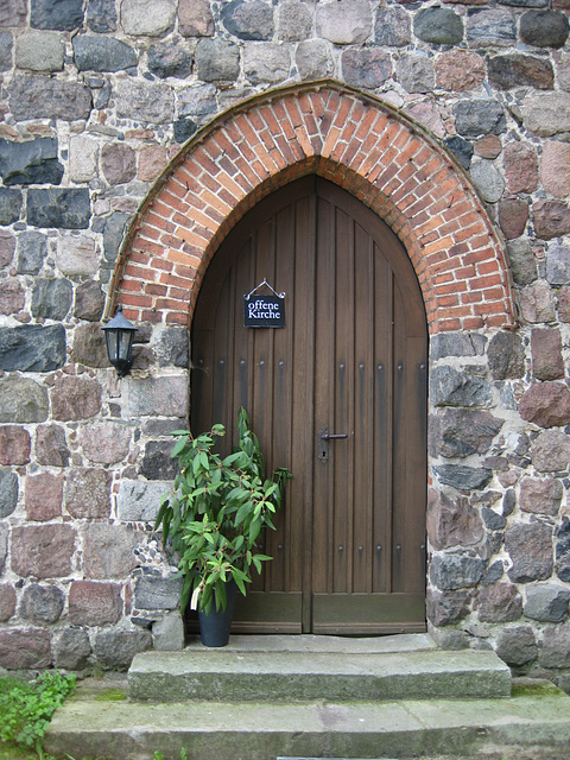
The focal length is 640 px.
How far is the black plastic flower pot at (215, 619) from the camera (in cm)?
381.8
